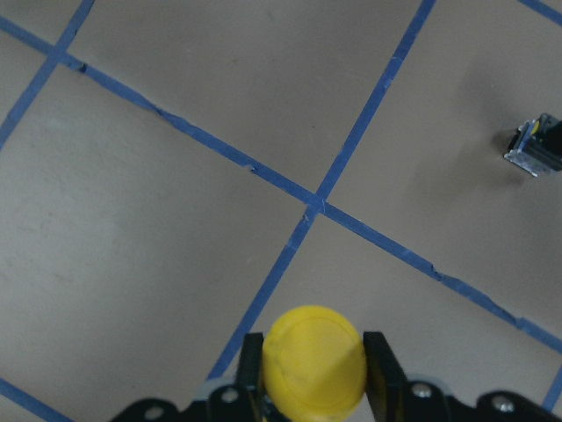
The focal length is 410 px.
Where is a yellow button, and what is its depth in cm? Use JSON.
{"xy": [314, 367], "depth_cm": 13.9}
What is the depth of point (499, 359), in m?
0.33
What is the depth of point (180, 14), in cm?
32.9
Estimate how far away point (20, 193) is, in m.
0.32
